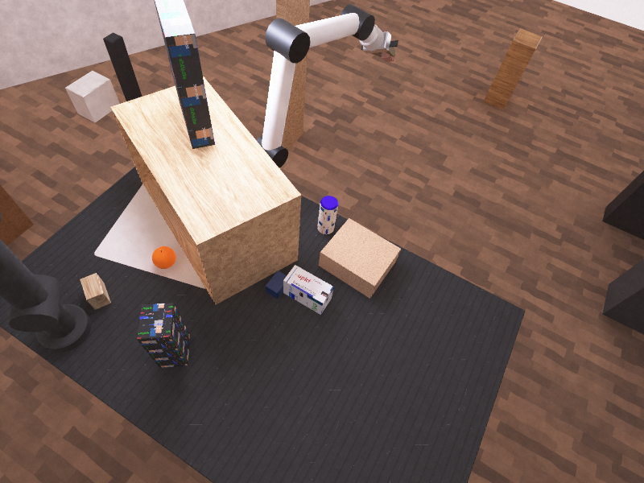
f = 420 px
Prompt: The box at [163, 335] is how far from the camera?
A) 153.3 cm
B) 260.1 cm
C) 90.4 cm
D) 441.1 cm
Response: C

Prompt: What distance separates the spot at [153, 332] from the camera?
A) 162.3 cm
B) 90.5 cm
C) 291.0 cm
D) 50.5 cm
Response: B

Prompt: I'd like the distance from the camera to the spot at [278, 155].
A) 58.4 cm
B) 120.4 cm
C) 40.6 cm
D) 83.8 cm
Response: B

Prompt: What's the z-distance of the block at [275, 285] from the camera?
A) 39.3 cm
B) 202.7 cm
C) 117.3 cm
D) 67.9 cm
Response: C

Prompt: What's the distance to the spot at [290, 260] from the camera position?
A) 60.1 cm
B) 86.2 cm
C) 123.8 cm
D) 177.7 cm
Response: C

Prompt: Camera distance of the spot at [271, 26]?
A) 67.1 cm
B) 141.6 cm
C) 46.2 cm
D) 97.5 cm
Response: D

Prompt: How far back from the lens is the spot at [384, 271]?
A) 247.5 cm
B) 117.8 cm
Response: B

